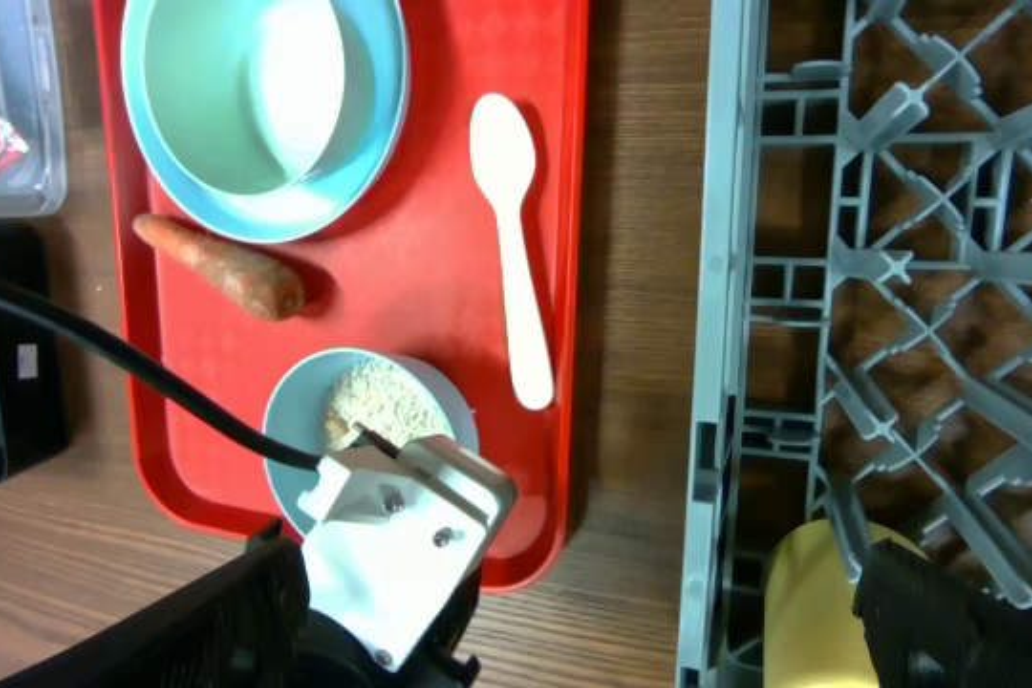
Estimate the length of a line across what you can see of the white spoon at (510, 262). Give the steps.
True span ≈ 15.8 cm
Endpoints: (497, 93), (522, 404)
Span in the image = √((522 − 497)² + (404 − 93)²) = 312 px
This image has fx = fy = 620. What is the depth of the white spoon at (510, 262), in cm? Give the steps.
Distance from the camera = focal length × true span / span in the image = 620 × 15.8 / 312 = 31.4 cm
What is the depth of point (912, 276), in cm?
27.2
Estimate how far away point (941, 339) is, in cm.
27.9
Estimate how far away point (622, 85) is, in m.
0.301
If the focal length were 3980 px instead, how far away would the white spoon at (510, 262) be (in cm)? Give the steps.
Distance from the camera = focal length × true span / span in the image = 3980 × 15.8 / 312 = 201.6 cm
